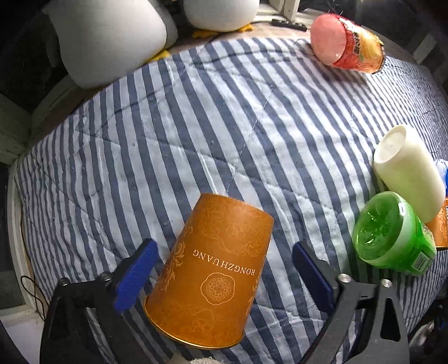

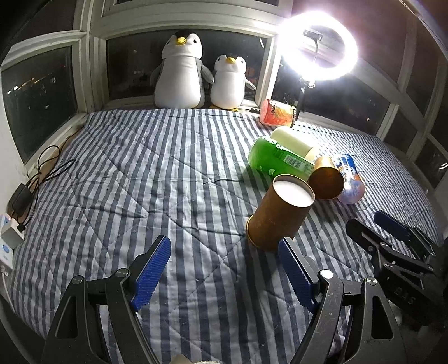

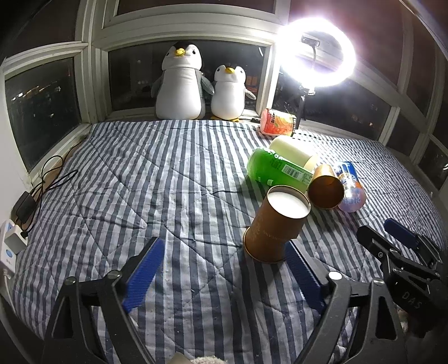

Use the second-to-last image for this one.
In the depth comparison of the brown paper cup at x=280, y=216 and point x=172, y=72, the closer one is the brown paper cup at x=280, y=216.
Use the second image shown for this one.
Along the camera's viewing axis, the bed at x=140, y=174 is two hundred eighty-six millimetres out.
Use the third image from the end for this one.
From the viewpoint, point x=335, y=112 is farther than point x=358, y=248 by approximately twenty-one millimetres.
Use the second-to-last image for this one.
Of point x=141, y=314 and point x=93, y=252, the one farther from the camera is point x=93, y=252.
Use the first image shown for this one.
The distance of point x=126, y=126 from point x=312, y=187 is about one hundred seventy-nine millimetres.
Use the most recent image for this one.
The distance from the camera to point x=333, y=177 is two hundred sixty-six millimetres.
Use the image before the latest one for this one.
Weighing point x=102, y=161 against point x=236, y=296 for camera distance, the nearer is point x=236, y=296.
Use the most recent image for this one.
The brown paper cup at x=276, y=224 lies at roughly one hundred seventy-five millimetres from the camera.
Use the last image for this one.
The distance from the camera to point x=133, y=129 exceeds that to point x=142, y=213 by two hundred five millimetres.
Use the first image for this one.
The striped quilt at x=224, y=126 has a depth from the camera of one hundred thirty-seven millimetres.
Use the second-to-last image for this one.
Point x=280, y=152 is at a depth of two hundred ninety-three millimetres.
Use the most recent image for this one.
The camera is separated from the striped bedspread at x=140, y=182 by three hundred one millimetres.
